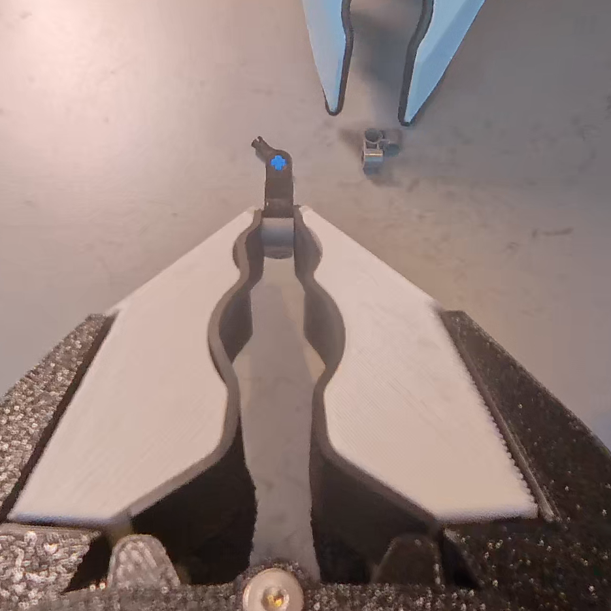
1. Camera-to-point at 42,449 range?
0.07 m
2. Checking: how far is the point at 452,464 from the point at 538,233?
0.15 m
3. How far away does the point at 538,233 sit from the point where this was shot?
0.20 m
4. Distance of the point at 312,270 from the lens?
0.12 m
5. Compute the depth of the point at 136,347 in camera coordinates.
0.09 m
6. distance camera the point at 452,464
0.07 m
